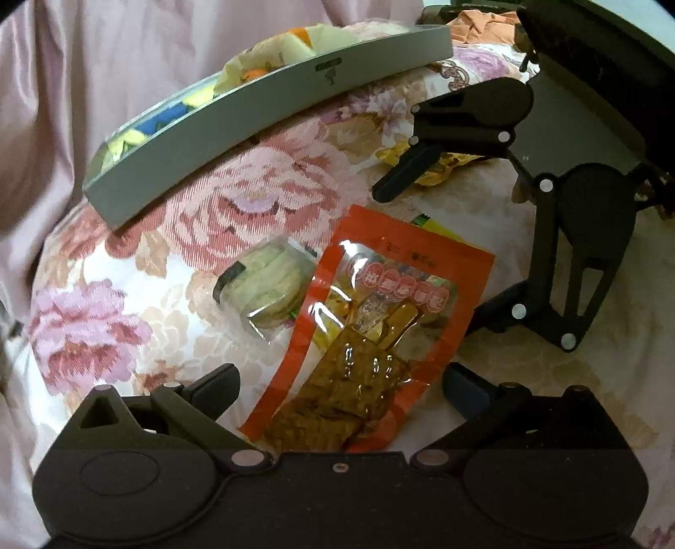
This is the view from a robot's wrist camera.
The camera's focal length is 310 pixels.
Between the spot at [457, 439] and the spot at [171, 234], the one lying at greater depth is the spot at [171, 234].
Between the spot at [268, 80] and the spot at [583, 141], the one lying at greater depth is the spot at [268, 80].
Between the spot at [287, 441] and the spot at [200, 42], the one lying at greater depth is the spot at [200, 42].
The distance between the lens and the spot at [330, 194] is 23cm.
Going straight from the spot at [287, 441] to the spot at [583, 141] covers 20cm.
The segment joining the spot at [457, 439] and the spot at [200, 42] has a length of 55cm.
